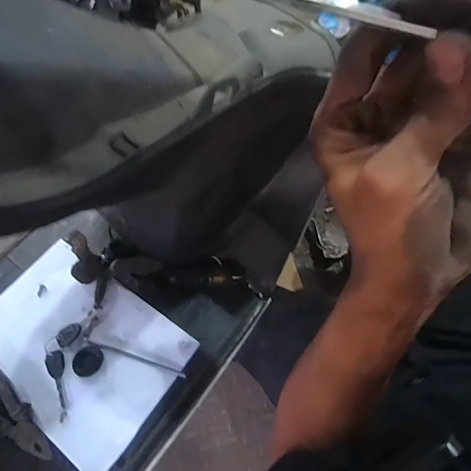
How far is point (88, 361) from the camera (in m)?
0.481
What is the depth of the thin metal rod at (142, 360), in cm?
48.6
